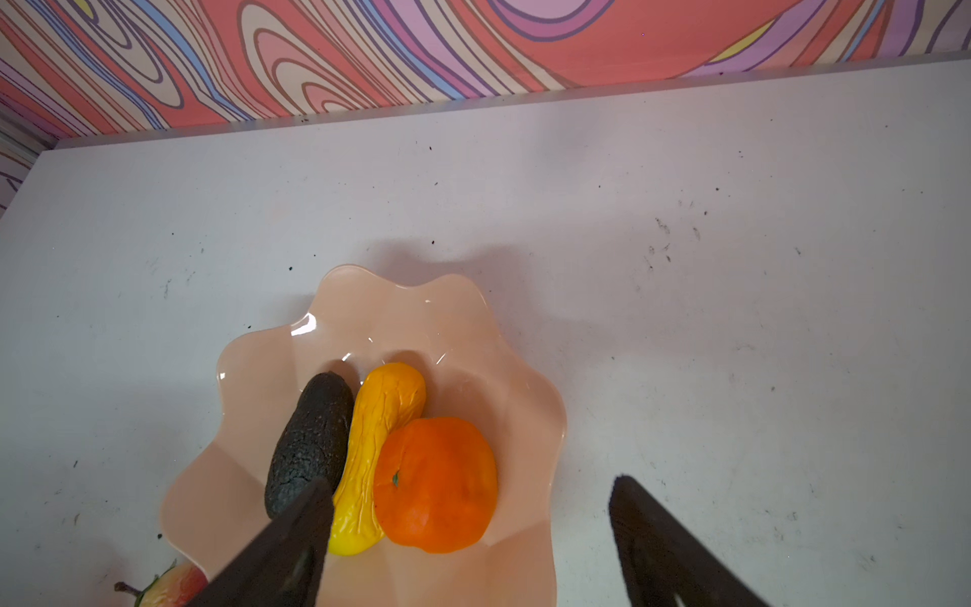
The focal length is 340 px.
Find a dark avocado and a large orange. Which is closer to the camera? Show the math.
Dark avocado: at (311, 447), depth ≈ 22.4 cm
Large orange: at (436, 483), depth ≈ 18.5 cm
Compare the depths: 18.5 < 22.4
Closer: large orange
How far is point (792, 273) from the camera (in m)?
0.27
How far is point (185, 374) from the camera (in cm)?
32.4
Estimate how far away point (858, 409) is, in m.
0.23
